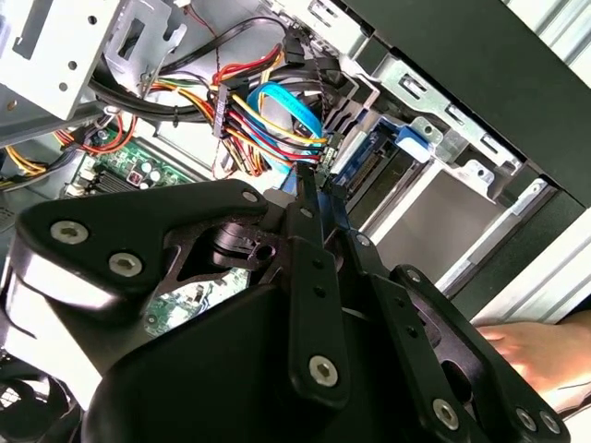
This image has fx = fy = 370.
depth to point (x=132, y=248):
0.072 metres
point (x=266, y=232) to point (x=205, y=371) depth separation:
0.049 metres
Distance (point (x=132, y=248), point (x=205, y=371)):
0.028 metres
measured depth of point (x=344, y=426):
0.064 metres
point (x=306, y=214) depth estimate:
0.119 metres
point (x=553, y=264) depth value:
0.388 metres
